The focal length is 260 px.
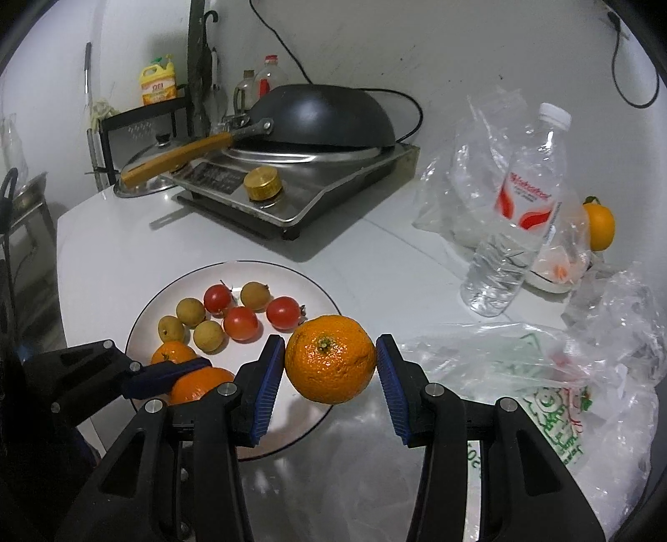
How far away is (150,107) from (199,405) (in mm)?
996

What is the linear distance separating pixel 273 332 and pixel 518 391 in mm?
228

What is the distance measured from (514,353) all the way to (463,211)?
19.7 cm

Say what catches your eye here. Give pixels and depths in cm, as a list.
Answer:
- white plate (158, 300): 19.2 cm

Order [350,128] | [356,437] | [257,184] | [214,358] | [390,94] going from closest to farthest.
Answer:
[356,437] < [214,358] < [257,184] < [350,128] < [390,94]

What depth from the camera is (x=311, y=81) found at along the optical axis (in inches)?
22.46

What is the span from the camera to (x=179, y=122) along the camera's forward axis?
837mm

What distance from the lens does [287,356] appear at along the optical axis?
112 mm

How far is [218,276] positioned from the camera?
0.23m

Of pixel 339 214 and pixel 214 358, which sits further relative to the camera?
pixel 339 214

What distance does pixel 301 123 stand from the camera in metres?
0.34

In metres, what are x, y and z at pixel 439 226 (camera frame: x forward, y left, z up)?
(0.359, -0.166, 0.070)

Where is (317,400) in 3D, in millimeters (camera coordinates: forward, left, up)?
(106, 6, -58)

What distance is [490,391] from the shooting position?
0.17 metres

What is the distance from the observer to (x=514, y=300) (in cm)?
26.4

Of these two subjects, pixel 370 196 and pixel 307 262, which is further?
pixel 370 196

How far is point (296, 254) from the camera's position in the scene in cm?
30.2

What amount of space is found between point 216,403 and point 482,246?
0.839 ft
